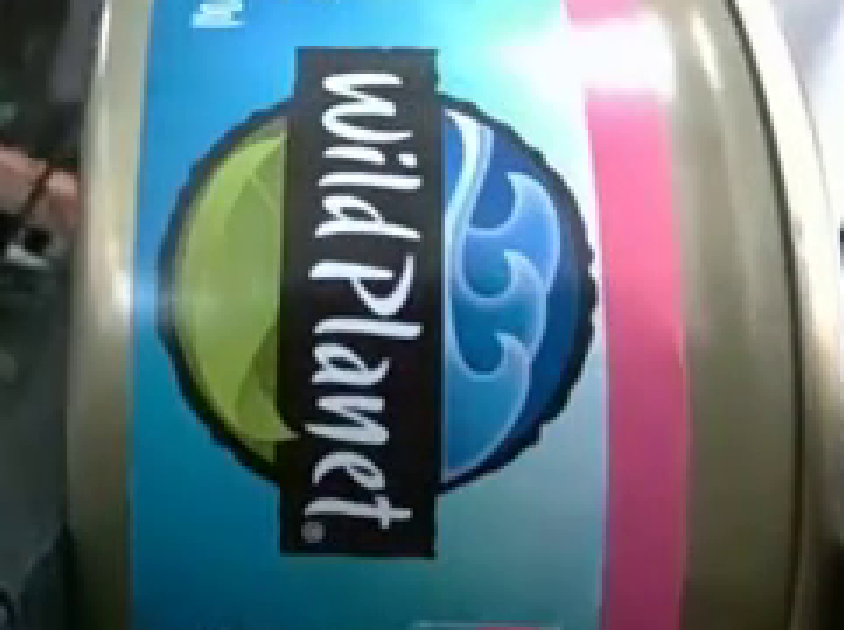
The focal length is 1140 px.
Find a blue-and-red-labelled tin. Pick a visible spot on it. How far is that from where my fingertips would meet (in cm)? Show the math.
Where the fingertips would meet: at (368, 380), depth: about 11.0 cm
Blue-and-red-labelled tin: at (457, 456), depth: about 7.2 cm
Ahead = object depth - fingertip depth = 7.2 - 11.0 = -3.8 cm
Right of the fingertips: about 0.2 cm
Down from the fingertips: about -0.2 cm
Distance = sqrt(ahead^2 + right^2 + down^2) = sqrt((-3.8)^2 + 0.2^2 + (-0.2)^2) = 3.8 cm
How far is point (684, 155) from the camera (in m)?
0.08
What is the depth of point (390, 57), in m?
0.08
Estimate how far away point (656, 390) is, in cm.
7.1
